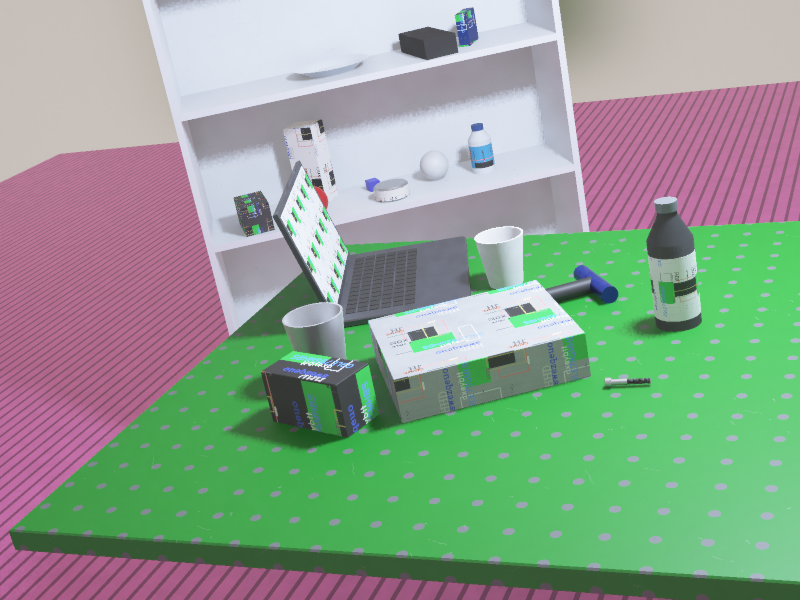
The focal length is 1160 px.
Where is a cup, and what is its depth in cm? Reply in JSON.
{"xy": [317, 335], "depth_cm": 157.2}
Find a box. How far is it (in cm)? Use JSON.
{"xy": [320, 393], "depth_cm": 145.2}
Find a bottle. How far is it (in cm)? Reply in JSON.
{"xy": [673, 269], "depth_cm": 153.0}
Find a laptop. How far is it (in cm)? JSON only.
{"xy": [366, 272], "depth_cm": 198.2}
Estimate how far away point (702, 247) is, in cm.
183.4
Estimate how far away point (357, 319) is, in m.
1.793
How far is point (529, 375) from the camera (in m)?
1.471
